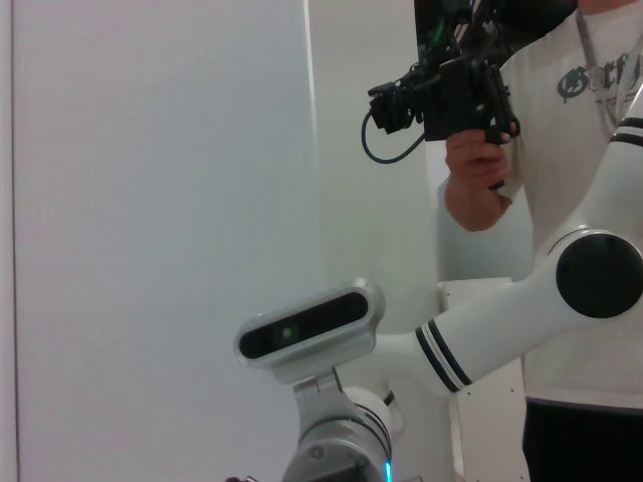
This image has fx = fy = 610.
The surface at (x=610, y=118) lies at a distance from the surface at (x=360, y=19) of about 1213 mm.
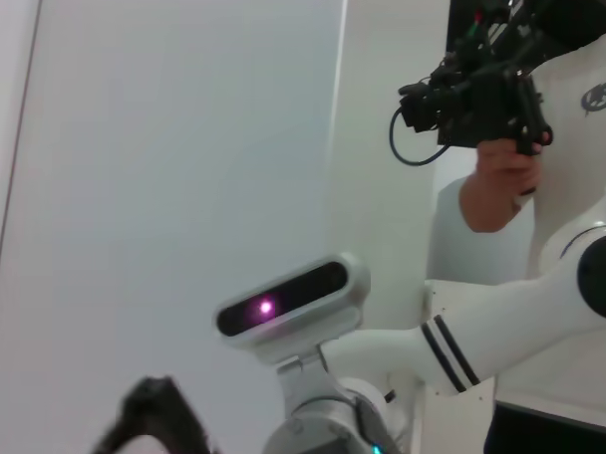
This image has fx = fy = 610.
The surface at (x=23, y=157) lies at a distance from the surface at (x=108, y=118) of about 115 mm.
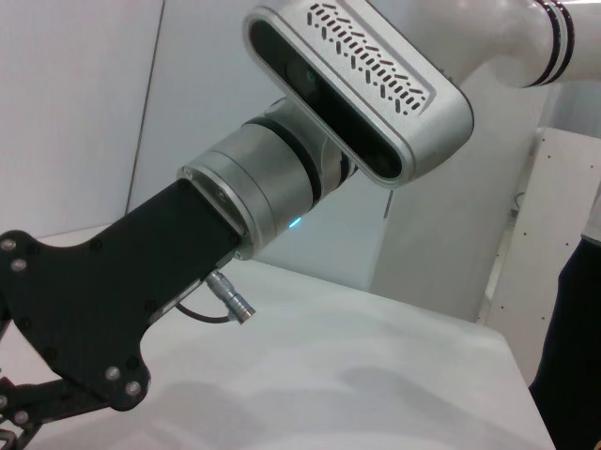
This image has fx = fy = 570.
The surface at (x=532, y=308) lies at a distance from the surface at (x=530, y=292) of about 51 mm.
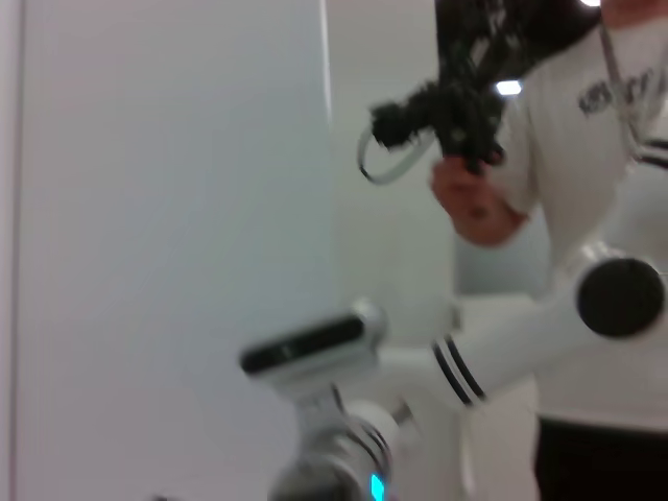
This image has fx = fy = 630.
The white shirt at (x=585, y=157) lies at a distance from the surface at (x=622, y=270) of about 501 mm.
